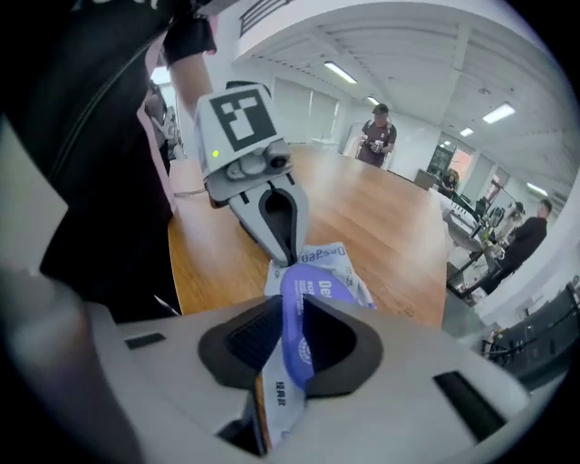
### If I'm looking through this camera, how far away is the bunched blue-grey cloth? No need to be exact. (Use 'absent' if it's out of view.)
absent

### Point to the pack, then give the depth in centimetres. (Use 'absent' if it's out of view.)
<331, 264>, 16 centimeters

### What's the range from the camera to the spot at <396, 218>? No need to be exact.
30 centimeters

